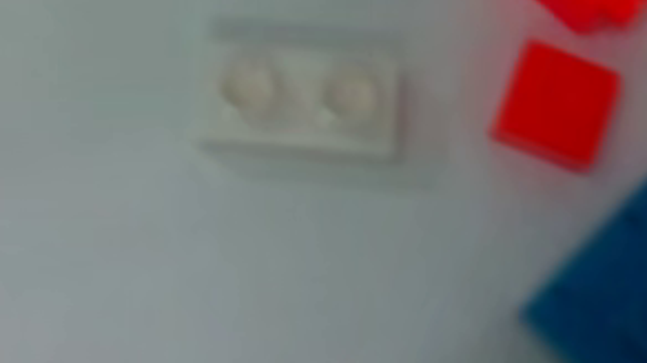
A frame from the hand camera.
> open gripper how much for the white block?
1.9 centimetres
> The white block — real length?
3.2 centimetres
